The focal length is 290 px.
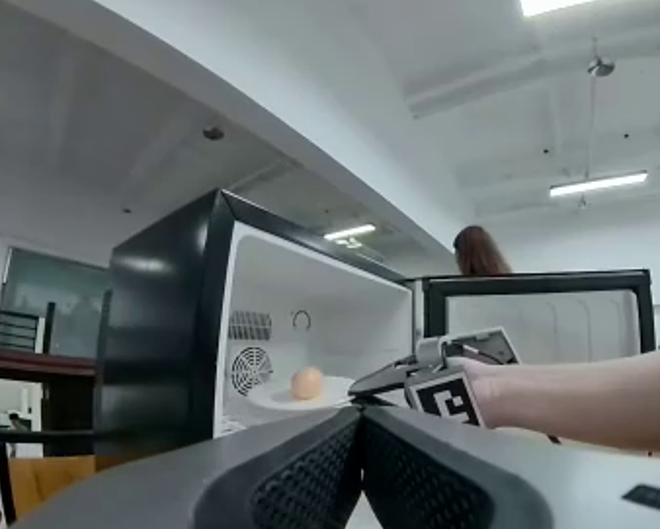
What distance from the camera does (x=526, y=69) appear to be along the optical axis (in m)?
2.059

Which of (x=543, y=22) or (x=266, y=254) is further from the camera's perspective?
(x=543, y=22)

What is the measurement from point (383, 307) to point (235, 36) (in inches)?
59.17

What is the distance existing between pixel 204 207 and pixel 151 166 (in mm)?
3805

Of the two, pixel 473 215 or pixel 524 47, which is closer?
pixel 524 47

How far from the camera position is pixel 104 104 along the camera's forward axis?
2.225 m

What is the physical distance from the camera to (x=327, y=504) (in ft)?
0.267

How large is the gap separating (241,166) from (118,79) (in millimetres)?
1597

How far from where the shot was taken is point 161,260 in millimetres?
273

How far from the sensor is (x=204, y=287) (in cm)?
21.7

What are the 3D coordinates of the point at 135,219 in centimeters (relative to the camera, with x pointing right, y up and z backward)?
(-332.0, 75.8, -461.0)

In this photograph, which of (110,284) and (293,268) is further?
(110,284)

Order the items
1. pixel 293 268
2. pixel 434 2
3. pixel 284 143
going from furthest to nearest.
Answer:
pixel 434 2 → pixel 284 143 → pixel 293 268

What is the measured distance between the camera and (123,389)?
0.290 meters

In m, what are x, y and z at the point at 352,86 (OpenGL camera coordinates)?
(0.150, 1.354, -2.043)

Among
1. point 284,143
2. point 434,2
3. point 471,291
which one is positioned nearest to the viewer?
point 471,291

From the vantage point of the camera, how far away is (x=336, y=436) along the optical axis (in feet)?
0.295

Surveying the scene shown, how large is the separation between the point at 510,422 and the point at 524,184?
14.664 feet

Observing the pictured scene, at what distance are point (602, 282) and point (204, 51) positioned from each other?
156.8 cm

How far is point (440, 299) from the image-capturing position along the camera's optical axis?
1.592 feet

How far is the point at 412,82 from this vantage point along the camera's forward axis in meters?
2.596

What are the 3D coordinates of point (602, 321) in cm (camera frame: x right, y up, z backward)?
(44.9, -9.6, -36.9)

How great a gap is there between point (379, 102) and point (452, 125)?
1.137 m
